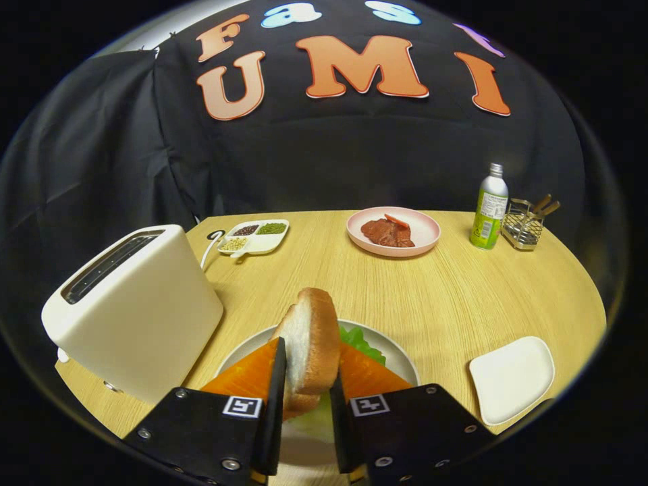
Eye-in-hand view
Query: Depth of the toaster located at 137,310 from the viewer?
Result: Roughly 5 in.
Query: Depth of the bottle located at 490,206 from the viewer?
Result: Roughly 13 in.
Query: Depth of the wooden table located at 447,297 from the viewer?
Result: Roughly 11 in.
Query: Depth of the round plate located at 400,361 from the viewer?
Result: Roughly 7 in.
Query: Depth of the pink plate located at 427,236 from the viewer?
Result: Roughly 18 in.
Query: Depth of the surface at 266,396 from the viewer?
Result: Roughly 3 in.
